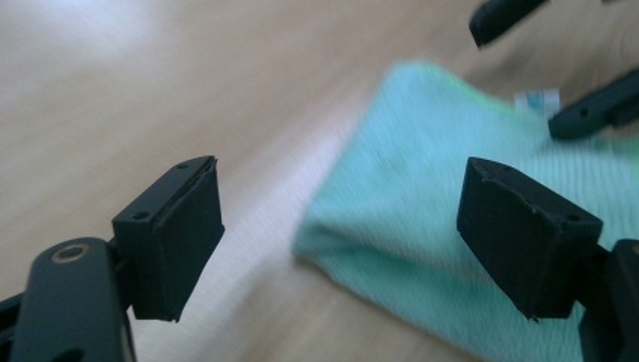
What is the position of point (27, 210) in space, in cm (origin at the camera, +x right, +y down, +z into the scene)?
(-13.5, 1.3, 15.0)

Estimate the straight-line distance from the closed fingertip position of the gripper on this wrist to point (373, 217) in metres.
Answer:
0.027

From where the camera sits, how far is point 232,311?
0.453 feet

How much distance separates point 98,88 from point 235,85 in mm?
76

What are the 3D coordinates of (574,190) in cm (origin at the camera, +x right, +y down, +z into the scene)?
(9.4, 0.4, 12.0)

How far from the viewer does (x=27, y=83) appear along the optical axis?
7.14 inches

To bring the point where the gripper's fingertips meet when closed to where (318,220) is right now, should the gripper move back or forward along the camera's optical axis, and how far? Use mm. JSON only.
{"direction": "forward", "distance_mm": 23}

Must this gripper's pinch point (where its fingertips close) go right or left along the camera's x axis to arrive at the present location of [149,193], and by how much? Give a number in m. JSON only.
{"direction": "left", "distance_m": 0.051}

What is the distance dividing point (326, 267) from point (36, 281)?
10.5 centimetres

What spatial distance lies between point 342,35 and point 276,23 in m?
0.045

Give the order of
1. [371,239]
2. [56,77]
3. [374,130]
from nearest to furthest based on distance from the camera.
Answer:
[371,239]
[374,130]
[56,77]

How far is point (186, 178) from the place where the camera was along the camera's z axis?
8.7 cm

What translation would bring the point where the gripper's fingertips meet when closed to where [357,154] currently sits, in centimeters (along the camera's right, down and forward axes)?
(0.8, -1.5, 4.3)

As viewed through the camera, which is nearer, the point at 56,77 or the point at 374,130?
the point at 374,130

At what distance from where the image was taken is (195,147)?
17.2cm

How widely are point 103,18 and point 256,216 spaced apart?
0.559ft

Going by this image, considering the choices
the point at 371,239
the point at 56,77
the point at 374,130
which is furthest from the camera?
the point at 56,77

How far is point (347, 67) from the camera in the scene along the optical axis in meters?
0.206

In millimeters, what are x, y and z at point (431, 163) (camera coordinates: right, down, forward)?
(51, -8, 149)

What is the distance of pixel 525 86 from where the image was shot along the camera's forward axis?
213mm

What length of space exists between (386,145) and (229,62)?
11.2 centimetres

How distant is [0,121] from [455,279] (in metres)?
0.239

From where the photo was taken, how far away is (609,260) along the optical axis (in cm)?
6.5

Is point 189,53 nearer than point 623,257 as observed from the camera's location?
No

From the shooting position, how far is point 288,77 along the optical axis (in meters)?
0.198

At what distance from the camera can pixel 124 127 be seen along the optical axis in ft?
0.570

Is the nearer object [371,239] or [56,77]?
[371,239]
